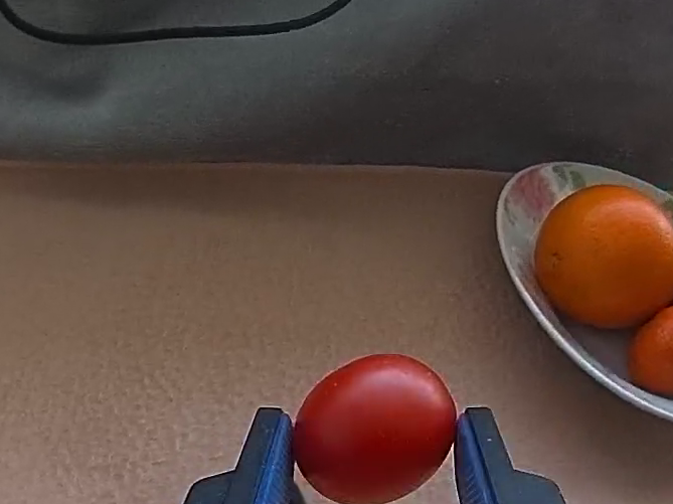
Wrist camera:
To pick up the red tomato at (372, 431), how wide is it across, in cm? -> 3.2 cm
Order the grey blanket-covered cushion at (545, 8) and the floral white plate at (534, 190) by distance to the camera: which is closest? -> the grey blanket-covered cushion
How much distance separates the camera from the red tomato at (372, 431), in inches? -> 4.3 in
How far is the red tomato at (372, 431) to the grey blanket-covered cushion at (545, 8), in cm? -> 21.8 cm
